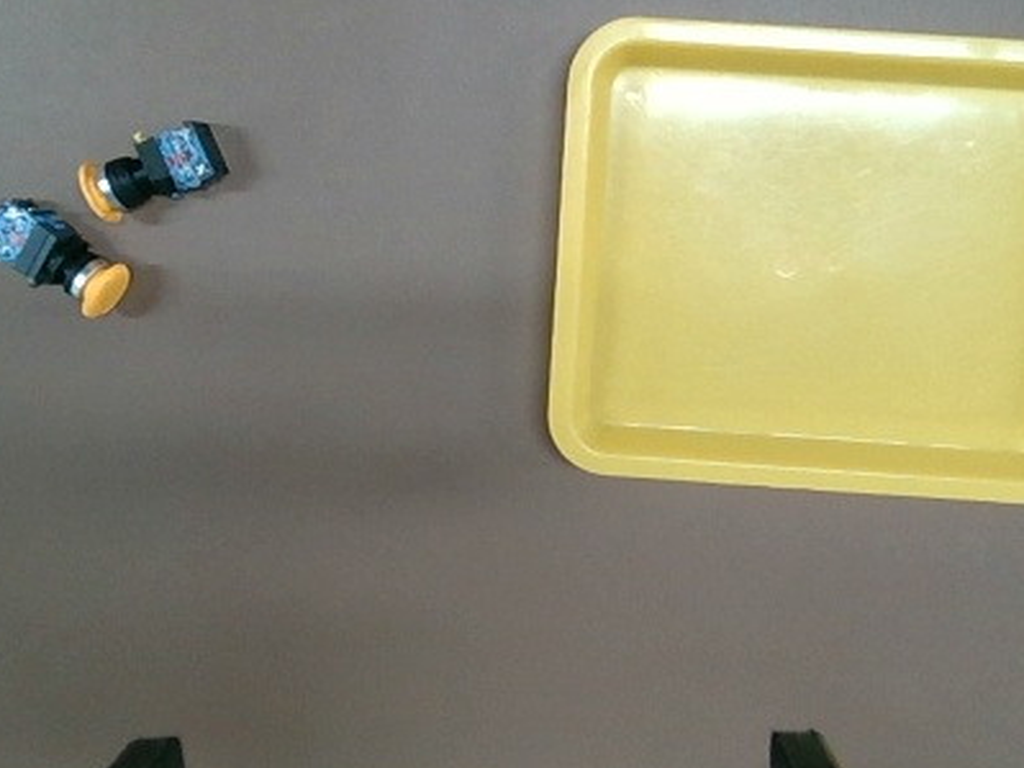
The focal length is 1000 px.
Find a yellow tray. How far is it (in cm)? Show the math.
Location: (861, 258)
Edges: (842, 493), (873, 34)
Size in the image = sqrt((873 - 842)^2 + (493 - 34)^2) = 460 px
Actual size: about 26.5 cm
Depth = focal length * actual size / size in the image = 1000 * 26.5 / 460 = 57.6 cm
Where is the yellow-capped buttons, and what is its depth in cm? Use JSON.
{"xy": [52, 250], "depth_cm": 58.7}
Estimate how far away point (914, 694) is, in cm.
65.8
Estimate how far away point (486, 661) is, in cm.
66.8
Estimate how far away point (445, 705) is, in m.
0.68
